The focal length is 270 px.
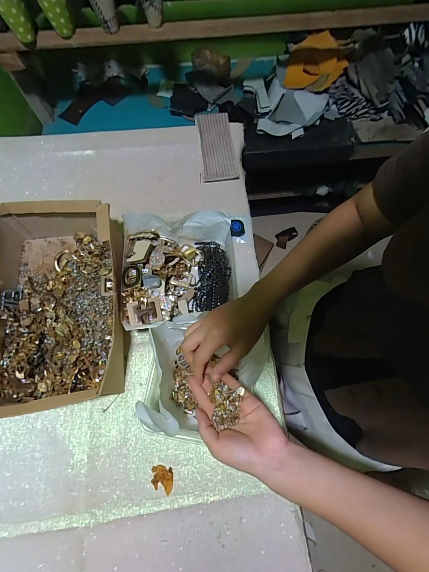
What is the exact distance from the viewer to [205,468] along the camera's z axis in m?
0.431

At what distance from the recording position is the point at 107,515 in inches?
15.99

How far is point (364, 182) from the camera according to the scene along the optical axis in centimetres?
114.0

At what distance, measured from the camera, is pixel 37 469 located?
1.390ft

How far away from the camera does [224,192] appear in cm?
60.0

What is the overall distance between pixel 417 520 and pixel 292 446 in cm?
12.1

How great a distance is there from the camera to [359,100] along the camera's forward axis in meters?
0.788

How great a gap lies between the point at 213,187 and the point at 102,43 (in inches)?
16.31

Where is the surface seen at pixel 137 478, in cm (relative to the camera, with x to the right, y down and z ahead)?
(-12.1, 30.4, 42.2)

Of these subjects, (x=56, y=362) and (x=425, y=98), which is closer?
(x=56, y=362)

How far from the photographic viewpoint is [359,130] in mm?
797

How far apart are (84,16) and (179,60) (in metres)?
0.289

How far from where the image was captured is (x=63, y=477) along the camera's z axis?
1.381 ft

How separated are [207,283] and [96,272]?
21.5 centimetres

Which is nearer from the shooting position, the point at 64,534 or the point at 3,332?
the point at 64,534

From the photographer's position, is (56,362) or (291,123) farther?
(291,123)

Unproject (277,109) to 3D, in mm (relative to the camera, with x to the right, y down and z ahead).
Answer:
(184, -511, 774)

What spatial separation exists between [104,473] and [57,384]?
0.160 metres

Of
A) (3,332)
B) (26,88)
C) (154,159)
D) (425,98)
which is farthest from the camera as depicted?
(425,98)

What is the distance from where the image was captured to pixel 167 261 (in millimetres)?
514

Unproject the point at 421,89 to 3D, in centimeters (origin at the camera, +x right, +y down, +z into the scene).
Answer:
(61.1, -58.0, 79.0)

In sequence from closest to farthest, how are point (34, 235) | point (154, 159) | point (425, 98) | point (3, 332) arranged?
point (3, 332)
point (34, 235)
point (154, 159)
point (425, 98)

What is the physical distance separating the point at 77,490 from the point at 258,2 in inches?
44.66
